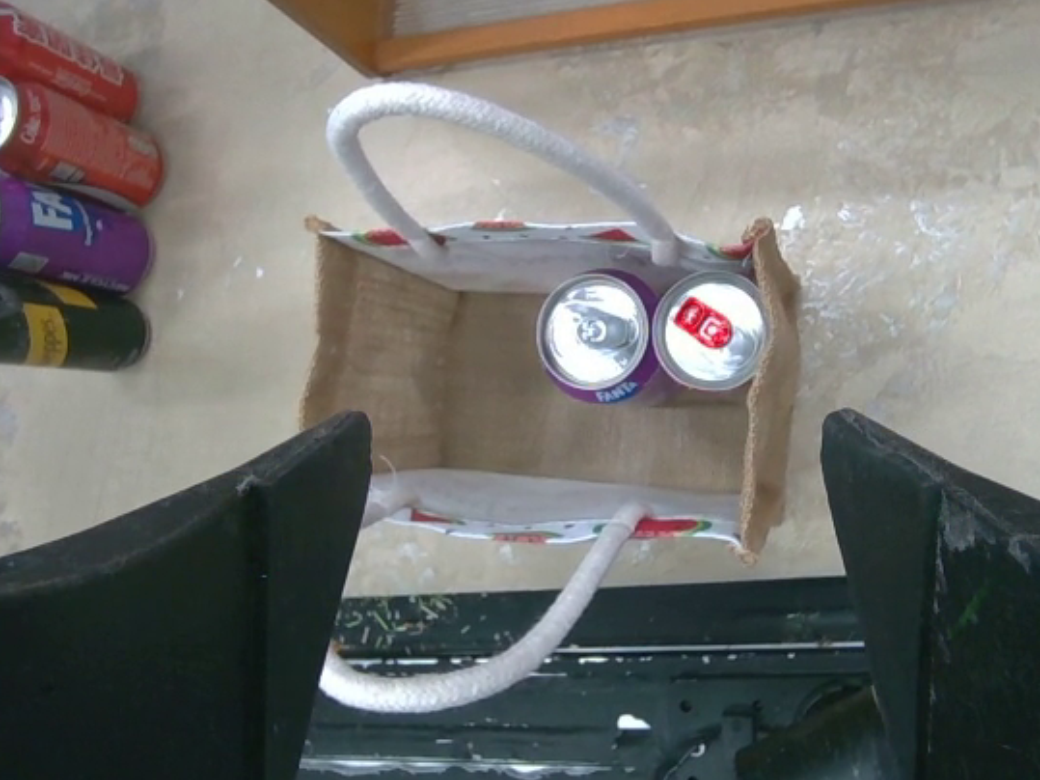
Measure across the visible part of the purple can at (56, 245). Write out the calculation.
Physical size: about 5.9 cm
Edge pixels: (49, 279), (67, 194)
Apparent size = sqrt((67 - 49)^2 + (279 - 194)^2) = 87 px
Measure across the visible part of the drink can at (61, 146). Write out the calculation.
Physical size: about 5.8 cm
Edge pixels: (51, 183), (75, 101)
Apparent size = sqrt((75 - 51)^2 + (183 - 101)^2) = 85 px
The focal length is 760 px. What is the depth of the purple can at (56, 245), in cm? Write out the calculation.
Depth = focal length * physical size / apparent size = 760 * 5.9 / 87 = 51.5 cm
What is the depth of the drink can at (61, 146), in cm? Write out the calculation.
Depth = focal length * physical size / apparent size = 760 * 5.8 / 85 = 51.9 cm
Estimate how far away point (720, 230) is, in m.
0.458
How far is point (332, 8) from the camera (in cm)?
47.3
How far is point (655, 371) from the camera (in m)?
0.355
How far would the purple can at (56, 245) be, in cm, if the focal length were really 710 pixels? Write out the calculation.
Depth = focal length * physical size / apparent size = 710 * 5.9 / 87 = 48.1 cm
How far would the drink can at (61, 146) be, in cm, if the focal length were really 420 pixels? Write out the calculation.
Depth = focal length * physical size / apparent size = 420 * 5.8 / 85 = 28.7 cm
